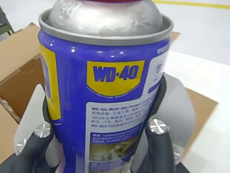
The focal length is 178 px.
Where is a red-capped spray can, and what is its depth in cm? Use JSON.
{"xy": [106, 52], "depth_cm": 6.5}
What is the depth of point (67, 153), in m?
0.101
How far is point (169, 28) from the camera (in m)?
0.071
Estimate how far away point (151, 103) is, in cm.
9.0
